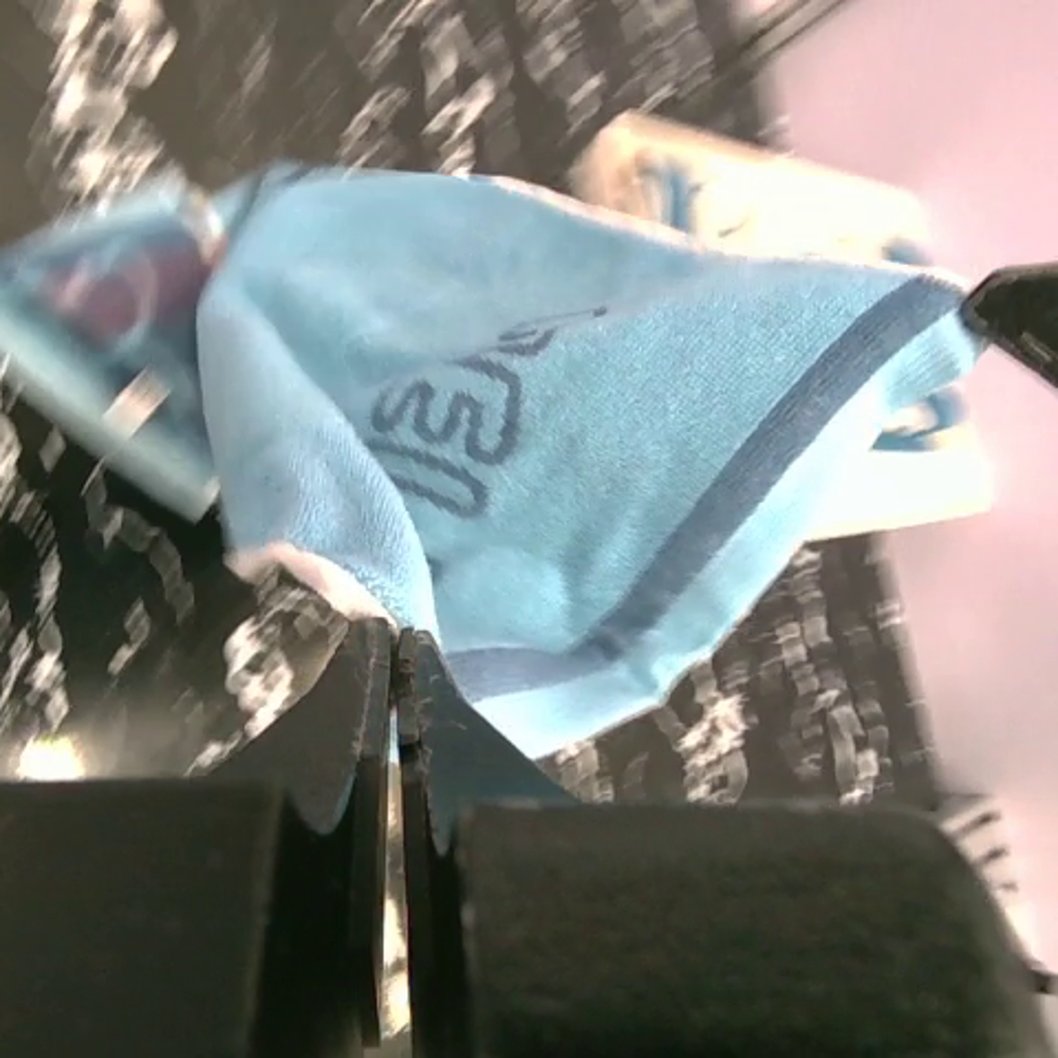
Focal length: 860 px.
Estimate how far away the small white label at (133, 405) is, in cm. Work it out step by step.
True size ≈ 2.9 cm
Endpoints: (113, 426), (157, 382)
Apparent size = sqrt((157 - 113)^2 + (426 - 382)^2) = 62 px
Distance = focal length * true size / apparent size = 860 * 2.9 / 62 = 40.2 cm
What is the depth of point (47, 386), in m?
0.38
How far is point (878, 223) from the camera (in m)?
0.73
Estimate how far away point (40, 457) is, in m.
0.37
